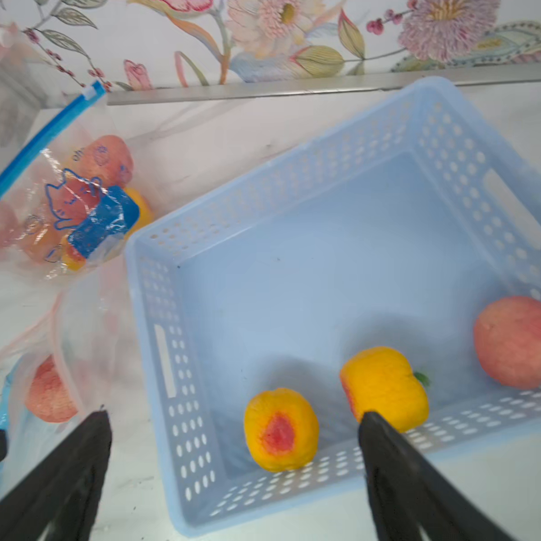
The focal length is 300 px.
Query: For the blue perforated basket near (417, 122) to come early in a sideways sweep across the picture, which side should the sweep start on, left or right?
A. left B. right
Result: B
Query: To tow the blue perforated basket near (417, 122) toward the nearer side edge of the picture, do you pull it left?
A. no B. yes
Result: A
